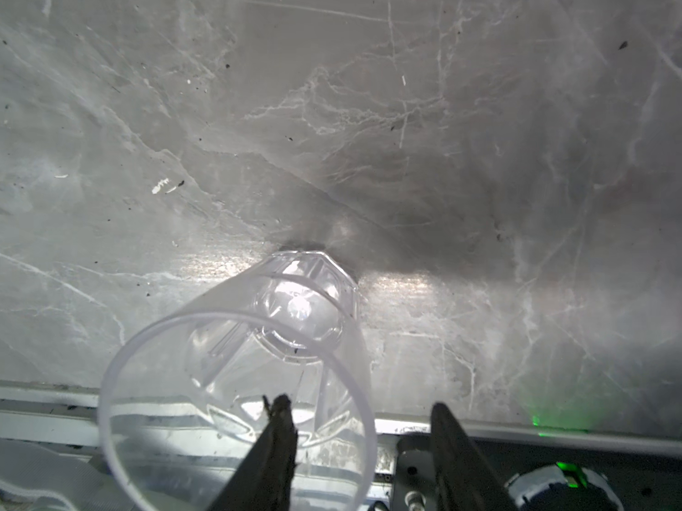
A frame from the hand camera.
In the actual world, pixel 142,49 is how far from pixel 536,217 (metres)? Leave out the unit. 0.210
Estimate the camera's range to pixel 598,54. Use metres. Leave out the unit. 0.129
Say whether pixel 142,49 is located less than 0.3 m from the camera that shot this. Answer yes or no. yes
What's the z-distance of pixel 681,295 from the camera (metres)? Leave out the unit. 0.155
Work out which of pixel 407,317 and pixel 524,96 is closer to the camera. pixel 524,96
